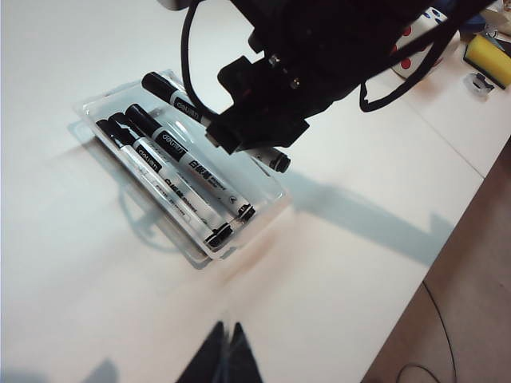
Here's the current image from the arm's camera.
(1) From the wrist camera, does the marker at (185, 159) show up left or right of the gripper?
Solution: left
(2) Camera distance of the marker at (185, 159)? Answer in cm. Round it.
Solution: 32
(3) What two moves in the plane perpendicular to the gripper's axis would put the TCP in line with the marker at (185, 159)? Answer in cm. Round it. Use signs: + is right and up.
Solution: (-6, -5)
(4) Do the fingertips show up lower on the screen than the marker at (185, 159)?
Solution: yes
